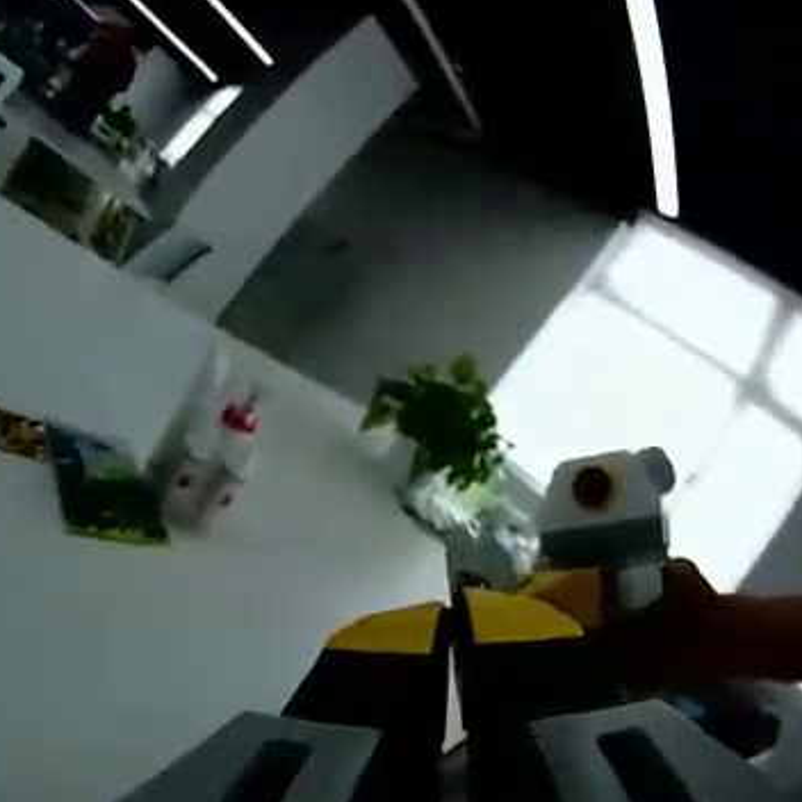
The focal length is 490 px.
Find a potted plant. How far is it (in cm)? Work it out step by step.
Location: (440, 413)
Edge pixels: (411, 367), (451, 488)
Apparent size = √((451 − 411)² + (488 − 367)²) = 127 px
Real size ≈ 34.1 cm
Distance from the camera = focal length × real size ÷ apparent size = 490 × 34.1 ÷ 127 = 131.6 cm
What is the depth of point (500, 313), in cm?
296.5
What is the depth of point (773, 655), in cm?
24.9
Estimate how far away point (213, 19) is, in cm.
405.9
